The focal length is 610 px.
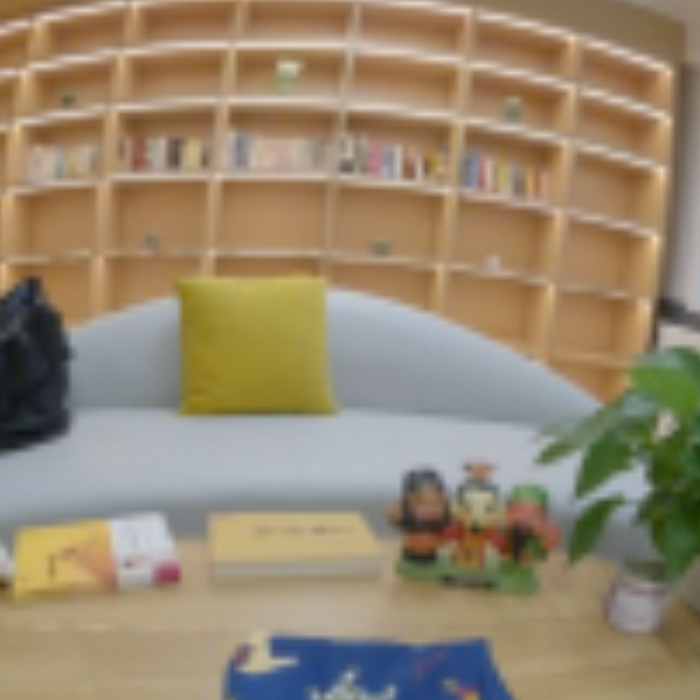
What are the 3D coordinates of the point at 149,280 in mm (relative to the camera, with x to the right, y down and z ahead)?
(-1018, -398, 2994)

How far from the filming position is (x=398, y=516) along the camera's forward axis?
683mm

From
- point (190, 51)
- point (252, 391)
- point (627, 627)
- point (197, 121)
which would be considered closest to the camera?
point (627, 627)

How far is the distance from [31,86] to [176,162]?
96.4cm

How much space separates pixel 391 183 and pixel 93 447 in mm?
2113

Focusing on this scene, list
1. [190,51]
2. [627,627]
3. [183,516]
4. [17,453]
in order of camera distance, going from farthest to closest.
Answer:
[190,51]
[17,453]
[183,516]
[627,627]

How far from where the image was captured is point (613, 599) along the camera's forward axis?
23.44 inches

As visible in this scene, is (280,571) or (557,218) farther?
(557,218)

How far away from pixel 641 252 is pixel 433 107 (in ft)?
4.519

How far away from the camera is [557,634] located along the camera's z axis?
574 mm

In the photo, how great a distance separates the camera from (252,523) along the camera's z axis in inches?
29.09

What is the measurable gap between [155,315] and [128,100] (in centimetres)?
173.4

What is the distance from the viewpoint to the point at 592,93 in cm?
280.9

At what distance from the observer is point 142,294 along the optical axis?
2.998 meters

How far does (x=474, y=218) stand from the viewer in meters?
3.123

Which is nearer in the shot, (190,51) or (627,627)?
(627,627)

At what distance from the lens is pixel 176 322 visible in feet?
5.280

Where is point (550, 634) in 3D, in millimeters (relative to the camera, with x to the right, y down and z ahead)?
(217, 297, 573)

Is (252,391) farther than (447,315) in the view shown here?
No

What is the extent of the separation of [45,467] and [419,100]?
2.588 metres

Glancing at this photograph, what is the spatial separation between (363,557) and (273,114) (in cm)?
271.9

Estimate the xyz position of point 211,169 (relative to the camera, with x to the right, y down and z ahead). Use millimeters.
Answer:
(-675, -916, 2846)

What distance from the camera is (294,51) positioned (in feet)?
8.872
